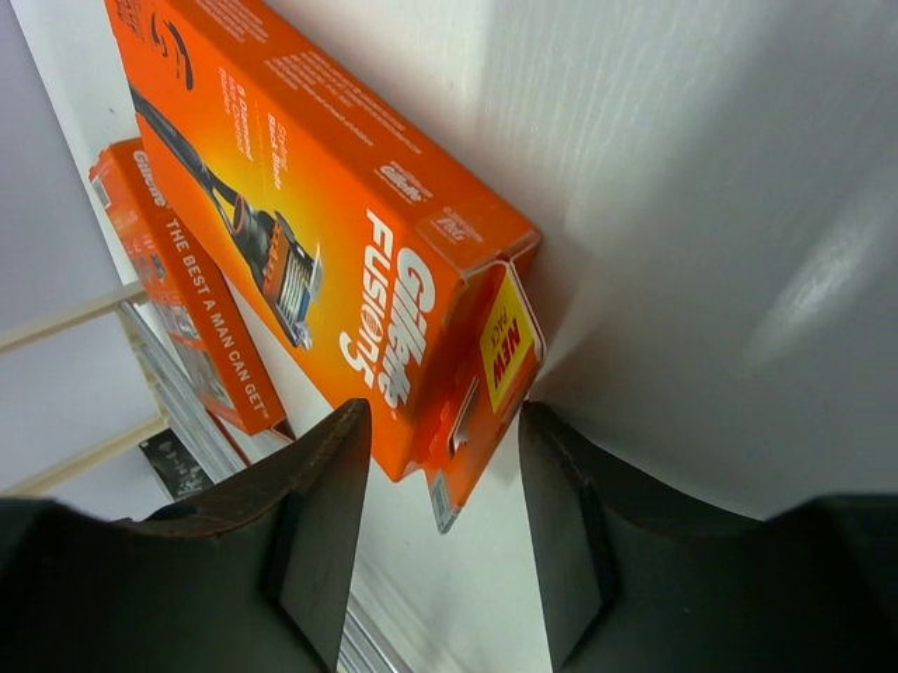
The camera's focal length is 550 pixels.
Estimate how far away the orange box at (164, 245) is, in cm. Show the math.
Actual size ≈ 17.3 cm
Edges: (114, 145), (259, 431)
Size in pixels = √((259 - 114)² + (431 - 145)²) = 321 px
Depth = focal length · actual size / size in pixels = 550 · 17.3 / 321 = 29.6 cm
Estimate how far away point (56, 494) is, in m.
0.735
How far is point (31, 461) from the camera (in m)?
0.668
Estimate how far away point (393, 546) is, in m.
0.295
